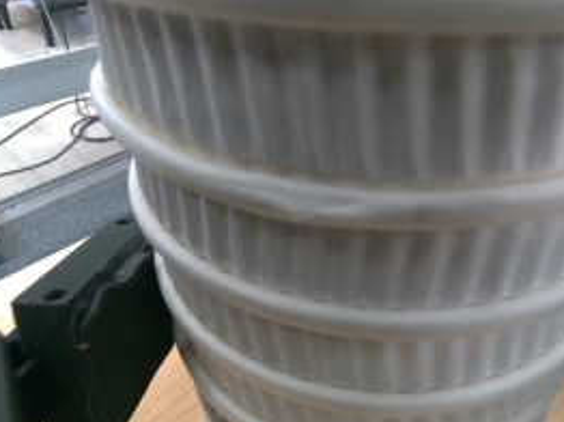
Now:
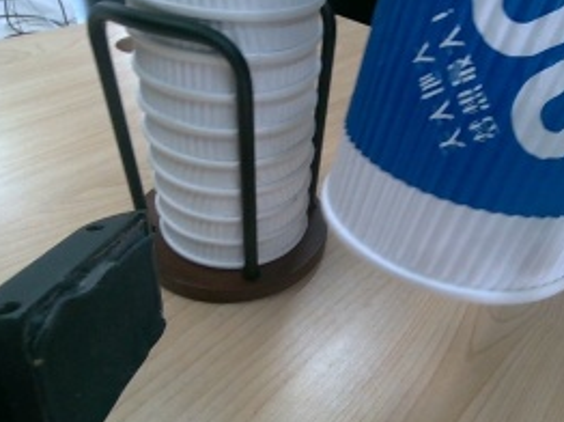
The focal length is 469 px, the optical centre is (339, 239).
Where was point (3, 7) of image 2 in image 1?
[74, 94]
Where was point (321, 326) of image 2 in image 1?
out of view
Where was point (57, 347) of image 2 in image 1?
on the gripper
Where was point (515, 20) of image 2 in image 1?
moved
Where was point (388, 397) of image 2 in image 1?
out of view
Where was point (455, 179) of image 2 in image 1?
moved
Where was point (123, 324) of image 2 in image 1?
on the gripper
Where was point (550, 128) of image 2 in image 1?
moved
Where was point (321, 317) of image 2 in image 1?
out of view
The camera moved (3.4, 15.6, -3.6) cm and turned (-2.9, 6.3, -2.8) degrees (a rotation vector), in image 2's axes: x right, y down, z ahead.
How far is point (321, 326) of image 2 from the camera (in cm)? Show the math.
In image 1: out of view, so can't triangulate
Estimated depth ≈ 23.0 cm
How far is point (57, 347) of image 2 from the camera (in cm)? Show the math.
In image 1: it moves with the camera, so can't triangulate
Estimated depth ≈ 6.6 cm
